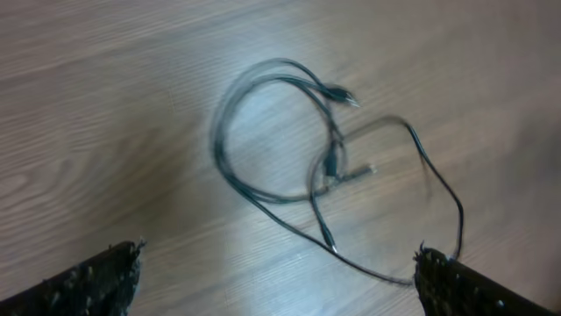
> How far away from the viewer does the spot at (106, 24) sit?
About 0.290m.
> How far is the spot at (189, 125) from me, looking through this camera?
About 0.316m.
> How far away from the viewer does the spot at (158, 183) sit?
About 0.316m.
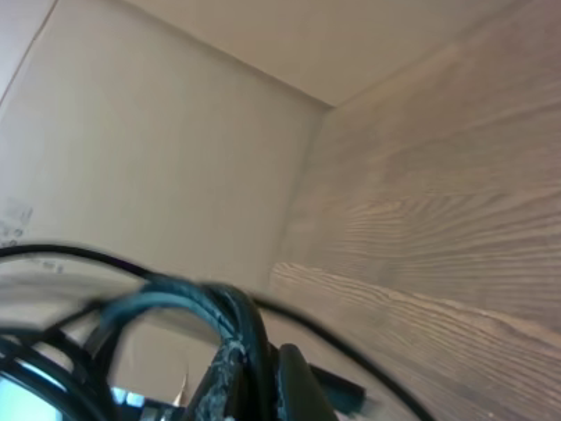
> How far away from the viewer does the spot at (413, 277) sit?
About 0.552m.
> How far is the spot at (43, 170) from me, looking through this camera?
About 0.912m.
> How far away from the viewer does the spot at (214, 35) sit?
About 0.915m.
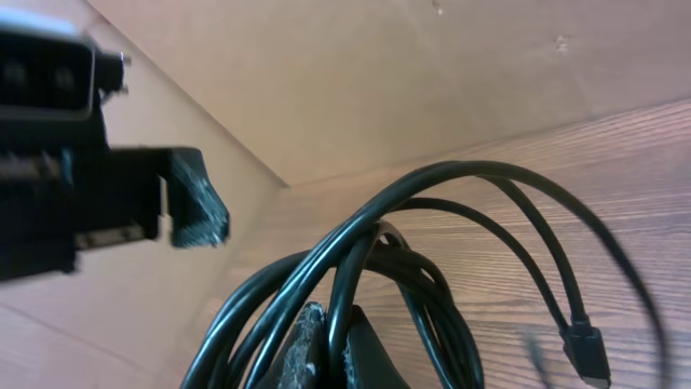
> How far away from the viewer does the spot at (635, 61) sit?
About 0.375m.
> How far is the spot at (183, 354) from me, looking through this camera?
About 0.858m.
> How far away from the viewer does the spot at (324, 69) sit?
About 0.610m.
